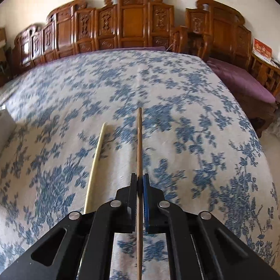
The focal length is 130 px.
Relative to the camera, the thin brown chopstick at (139, 142) sits at a depth of 15 centimetres.
Seen from the camera, the spot at (183, 65) lies at a depth of 37 centimetres.
The cream chopstick at (96, 163) and the floral tablecloth at (183, 107) sit about 17 centimetres from each other.
In camera coordinates, the cream chopstick at (96, 163) has a depth of 15 centimetres.
Depth-wise, of the spot at (42, 187) and the floral tablecloth at (183, 107), the nearer is the spot at (42, 187).
The range from the camera to the spot at (76, 150) is 17 centimetres.
The actual distance between the thin brown chopstick at (139, 142) and the spot at (141, 241) is close to 11 centimetres.
In the real scene, the spot at (76, 150) and the spot at (183, 65) are separated by 41 centimetres, point to point.
